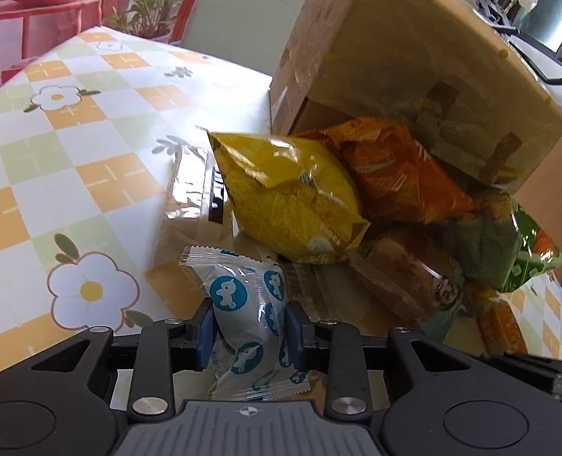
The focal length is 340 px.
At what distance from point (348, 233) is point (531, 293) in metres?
0.373

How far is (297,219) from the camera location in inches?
7.08

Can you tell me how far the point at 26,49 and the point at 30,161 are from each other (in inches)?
27.32

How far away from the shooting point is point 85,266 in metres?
0.160

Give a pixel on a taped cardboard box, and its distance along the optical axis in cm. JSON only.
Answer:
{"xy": [414, 57], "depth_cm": 21.0}

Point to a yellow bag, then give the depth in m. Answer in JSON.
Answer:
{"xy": [292, 202], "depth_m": 0.177}

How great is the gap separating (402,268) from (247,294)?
0.135 m

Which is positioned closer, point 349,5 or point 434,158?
point 349,5

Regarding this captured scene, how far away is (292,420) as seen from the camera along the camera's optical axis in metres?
0.057

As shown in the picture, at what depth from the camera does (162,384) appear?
0.066 m

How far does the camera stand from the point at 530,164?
276mm

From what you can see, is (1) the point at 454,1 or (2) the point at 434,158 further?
(2) the point at 434,158

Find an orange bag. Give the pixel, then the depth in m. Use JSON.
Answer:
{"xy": [400, 175], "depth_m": 0.202}

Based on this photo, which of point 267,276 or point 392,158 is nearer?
point 267,276

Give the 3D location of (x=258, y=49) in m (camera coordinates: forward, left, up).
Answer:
(1.459, 0.093, 0.854)

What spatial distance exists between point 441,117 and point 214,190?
0.619 feet

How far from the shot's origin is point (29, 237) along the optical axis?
154mm

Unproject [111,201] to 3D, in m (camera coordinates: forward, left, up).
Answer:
(0.197, 0.108, 0.017)

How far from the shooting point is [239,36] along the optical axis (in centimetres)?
140.5

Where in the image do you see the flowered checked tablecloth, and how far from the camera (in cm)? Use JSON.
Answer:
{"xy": [30, 148], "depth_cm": 19.3}

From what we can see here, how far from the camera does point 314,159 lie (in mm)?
193
